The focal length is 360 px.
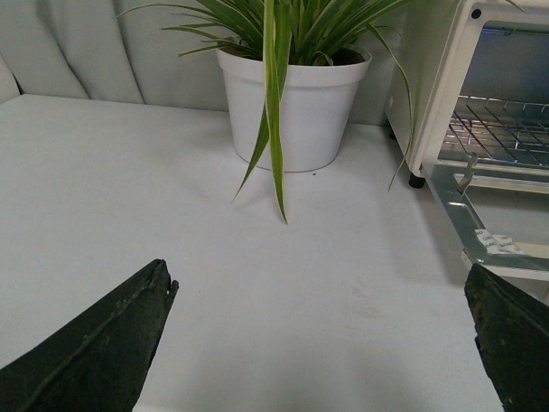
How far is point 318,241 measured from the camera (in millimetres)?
334

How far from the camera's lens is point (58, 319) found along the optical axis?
0.248m

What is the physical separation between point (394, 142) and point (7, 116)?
0.574m

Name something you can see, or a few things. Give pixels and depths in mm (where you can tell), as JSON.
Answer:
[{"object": "white pot", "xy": [294, 112], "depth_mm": 381}, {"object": "striped green plant", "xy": [289, 11]}, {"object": "white table", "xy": [127, 192], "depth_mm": 387}]

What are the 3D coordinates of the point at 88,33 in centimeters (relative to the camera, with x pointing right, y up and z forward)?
(-27.6, 25.4, 53.3)

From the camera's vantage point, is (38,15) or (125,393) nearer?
(125,393)

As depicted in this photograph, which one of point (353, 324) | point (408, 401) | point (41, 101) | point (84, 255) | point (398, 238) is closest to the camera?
point (408, 401)

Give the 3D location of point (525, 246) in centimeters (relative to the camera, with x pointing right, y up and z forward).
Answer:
(19.7, -3.2, 27.7)

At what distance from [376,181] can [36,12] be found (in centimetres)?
53.7

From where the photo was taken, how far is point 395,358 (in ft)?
0.773

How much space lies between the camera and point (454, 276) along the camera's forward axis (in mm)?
305

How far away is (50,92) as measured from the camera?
0.609 metres

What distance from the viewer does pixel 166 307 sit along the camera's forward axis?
0.098 m

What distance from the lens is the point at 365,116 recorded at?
1.840 ft

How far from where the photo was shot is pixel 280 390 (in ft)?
0.699

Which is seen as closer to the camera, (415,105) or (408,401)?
(408,401)

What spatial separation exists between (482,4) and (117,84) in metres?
0.517
